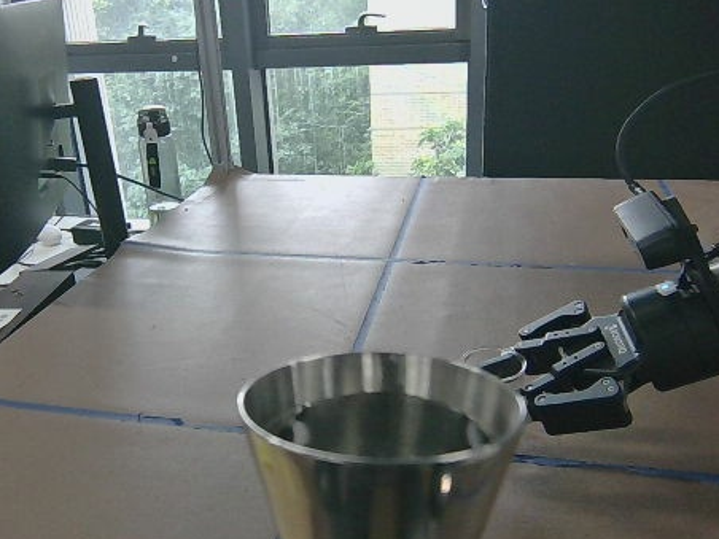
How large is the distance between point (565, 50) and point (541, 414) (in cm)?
122.2

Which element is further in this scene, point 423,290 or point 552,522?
point 423,290

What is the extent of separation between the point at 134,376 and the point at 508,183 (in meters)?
0.790

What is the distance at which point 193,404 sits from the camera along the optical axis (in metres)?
0.690

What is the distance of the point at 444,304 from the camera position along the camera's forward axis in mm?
870

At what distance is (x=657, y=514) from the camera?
54.2cm

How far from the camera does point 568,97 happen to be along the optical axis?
160.8cm

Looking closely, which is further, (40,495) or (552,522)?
(40,495)

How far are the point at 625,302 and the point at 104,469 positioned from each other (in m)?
0.432

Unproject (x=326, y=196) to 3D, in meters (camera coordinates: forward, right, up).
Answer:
(1.281, -0.057, 0.127)

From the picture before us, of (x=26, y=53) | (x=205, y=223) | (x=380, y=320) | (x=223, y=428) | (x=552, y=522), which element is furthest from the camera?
(x=205, y=223)

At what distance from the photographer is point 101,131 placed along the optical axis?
43.91 inches

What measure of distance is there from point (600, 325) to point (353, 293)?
1.286 feet

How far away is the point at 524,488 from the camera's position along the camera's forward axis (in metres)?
0.569

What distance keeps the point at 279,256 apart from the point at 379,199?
28.9 centimetres

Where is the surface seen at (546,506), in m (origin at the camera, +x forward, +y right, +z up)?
(0.551, 0.137, -0.174)

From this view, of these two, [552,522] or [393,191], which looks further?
[393,191]

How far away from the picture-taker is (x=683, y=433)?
630mm

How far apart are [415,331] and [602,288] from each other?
0.246 metres

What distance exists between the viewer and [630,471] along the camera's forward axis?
23.08 inches

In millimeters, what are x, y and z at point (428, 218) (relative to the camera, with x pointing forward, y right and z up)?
(1146, 106, 78)

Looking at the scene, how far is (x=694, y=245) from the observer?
0.490 m

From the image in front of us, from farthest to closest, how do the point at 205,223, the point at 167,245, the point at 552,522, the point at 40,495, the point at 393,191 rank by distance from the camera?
the point at 393,191
the point at 205,223
the point at 167,245
the point at 40,495
the point at 552,522
